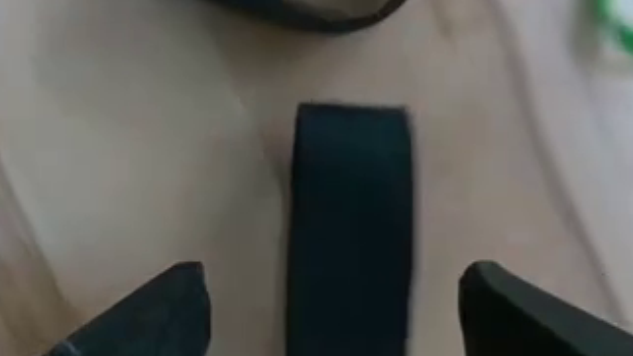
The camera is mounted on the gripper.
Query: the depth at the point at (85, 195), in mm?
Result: Relative to the camera, the point at (85, 195) sits at a depth of 114 millimeters.
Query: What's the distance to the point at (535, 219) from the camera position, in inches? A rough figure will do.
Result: The point at (535, 219) is at a depth of 5 inches.
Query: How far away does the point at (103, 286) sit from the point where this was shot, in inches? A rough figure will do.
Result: In camera coordinates, the point at (103, 286) has a depth of 4 inches.
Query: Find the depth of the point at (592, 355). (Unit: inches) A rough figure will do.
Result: Measured from the camera, the point at (592, 355) is 3 inches away.
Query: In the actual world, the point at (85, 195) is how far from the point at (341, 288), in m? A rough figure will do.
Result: distance from the point at (85, 195) to the point at (341, 288) is roughly 0.05 meters
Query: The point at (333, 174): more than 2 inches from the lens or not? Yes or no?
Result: Yes.
